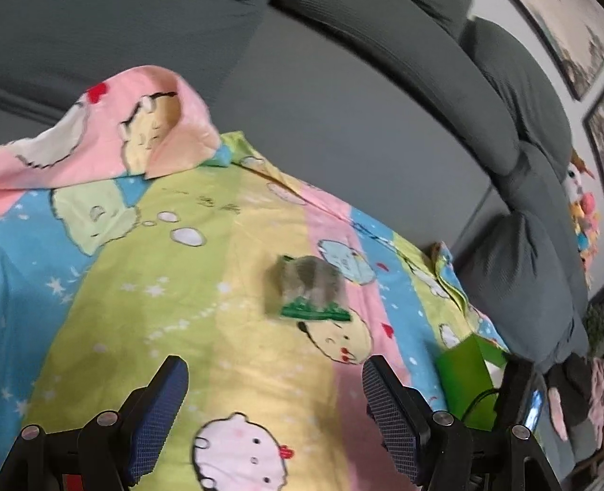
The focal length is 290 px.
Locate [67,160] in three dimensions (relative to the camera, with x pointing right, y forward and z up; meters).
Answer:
(-0.224, 0.211, 0.093)

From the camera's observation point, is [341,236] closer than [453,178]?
Yes

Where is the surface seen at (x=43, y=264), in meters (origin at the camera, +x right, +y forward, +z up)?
(-0.212, 0.173, -0.008)

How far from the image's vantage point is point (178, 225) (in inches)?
12.06

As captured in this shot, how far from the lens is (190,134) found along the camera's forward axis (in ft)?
1.140

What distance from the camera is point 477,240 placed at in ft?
2.554

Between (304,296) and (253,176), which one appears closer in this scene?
(304,296)

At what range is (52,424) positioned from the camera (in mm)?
102

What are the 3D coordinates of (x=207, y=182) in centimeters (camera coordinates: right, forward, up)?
(-14.0, 42.0, 9.7)

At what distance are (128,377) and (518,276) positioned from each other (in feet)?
2.737

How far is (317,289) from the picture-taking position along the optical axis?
270 millimetres

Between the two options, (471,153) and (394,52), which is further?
(471,153)

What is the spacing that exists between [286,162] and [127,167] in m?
0.341

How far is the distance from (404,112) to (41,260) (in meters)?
0.678

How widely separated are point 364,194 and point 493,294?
1.438 ft

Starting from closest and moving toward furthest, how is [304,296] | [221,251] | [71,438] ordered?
[71,438]
[304,296]
[221,251]

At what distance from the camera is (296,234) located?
0.432 meters

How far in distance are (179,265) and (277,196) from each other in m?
0.277

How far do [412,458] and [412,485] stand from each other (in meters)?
0.229

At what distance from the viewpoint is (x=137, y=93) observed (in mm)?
287

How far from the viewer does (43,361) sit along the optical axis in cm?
12.9

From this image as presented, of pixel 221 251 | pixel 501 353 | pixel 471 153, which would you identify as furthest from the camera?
pixel 471 153

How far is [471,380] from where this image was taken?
30.7 cm
